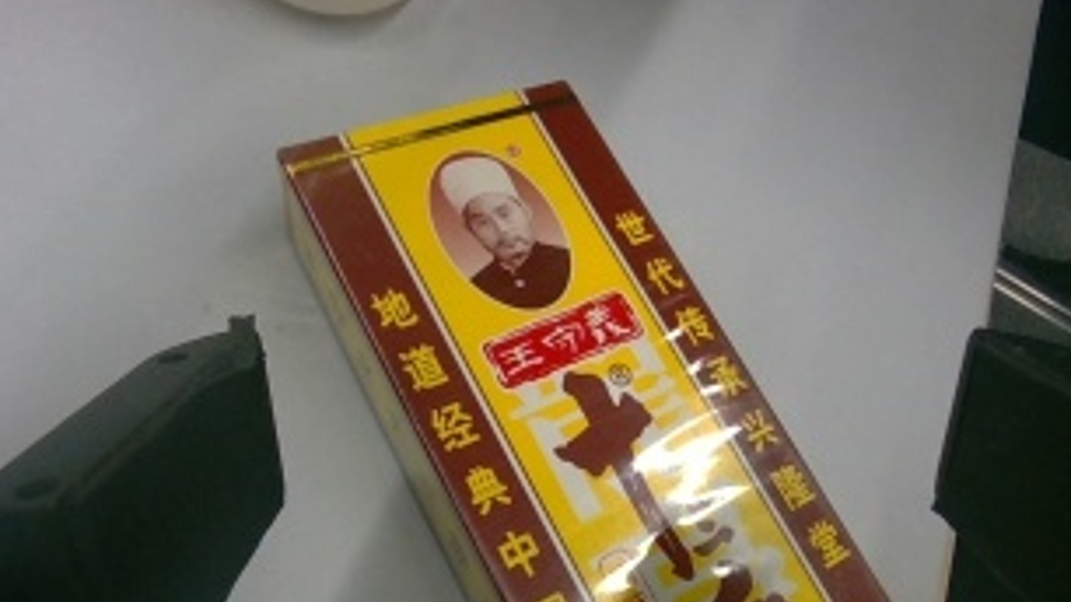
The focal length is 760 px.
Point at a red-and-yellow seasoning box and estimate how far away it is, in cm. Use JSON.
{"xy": [680, 600], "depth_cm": 11.6}
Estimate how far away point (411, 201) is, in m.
0.130
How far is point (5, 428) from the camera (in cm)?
12.1
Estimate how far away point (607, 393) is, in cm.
12.6
